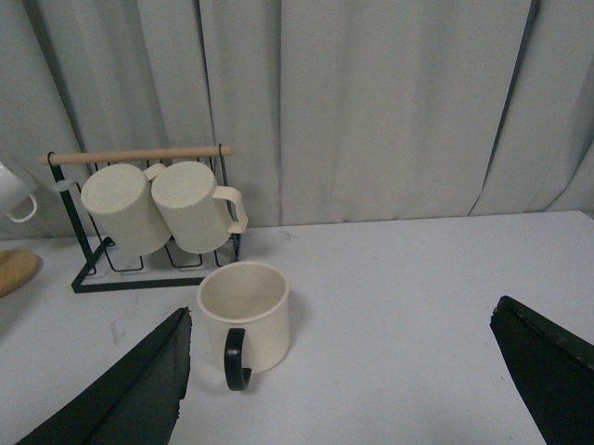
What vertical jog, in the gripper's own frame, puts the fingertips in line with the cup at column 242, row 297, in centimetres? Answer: down: 21.9
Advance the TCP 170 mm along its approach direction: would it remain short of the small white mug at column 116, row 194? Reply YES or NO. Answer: YES.
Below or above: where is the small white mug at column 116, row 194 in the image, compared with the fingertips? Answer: Above.
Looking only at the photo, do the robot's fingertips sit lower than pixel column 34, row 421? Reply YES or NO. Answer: NO.
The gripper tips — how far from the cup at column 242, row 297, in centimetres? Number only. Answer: 34.6
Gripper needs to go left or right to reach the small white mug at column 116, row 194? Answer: left
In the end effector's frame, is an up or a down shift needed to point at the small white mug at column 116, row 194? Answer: down
